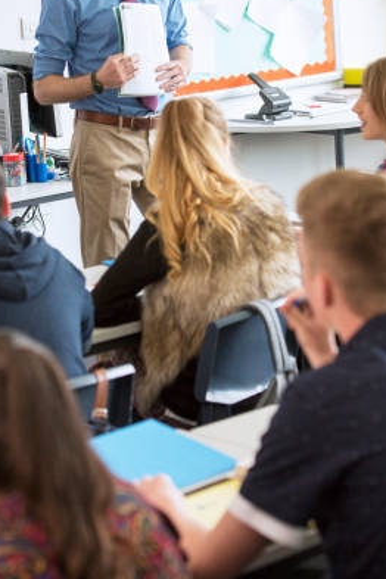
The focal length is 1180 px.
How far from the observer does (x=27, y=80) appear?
471 cm

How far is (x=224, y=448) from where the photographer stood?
2.08 meters

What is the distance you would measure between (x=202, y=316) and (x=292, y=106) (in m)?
3.46

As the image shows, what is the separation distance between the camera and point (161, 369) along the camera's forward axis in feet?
9.16

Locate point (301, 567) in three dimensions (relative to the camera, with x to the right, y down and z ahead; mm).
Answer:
(173, 445, 1920)

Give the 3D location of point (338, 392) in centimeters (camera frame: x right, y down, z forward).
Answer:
(18, 13, 150)

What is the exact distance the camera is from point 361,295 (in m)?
1.60

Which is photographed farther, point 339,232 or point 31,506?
point 339,232

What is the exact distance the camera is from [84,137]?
14.3ft

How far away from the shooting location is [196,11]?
18.9ft

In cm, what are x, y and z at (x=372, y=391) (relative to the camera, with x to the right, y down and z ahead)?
(22, 13, 150)

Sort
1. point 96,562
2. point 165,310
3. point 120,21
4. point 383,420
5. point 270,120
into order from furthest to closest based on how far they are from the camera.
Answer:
point 270,120 > point 120,21 > point 165,310 > point 383,420 > point 96,562

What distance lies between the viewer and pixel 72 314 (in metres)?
2.38

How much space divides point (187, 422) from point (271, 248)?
1.55 ft

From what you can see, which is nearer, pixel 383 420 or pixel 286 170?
pixel 383 420

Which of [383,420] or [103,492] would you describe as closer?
[103,492]

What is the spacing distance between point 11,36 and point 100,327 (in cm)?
255

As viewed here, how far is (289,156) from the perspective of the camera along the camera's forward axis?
6.43 metres

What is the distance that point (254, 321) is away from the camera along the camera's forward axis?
2.70 m

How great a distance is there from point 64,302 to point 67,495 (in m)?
1.20

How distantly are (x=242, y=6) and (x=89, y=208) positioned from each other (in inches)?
79.4

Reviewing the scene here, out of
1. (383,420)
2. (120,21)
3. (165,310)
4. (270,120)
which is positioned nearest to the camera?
(383,420)
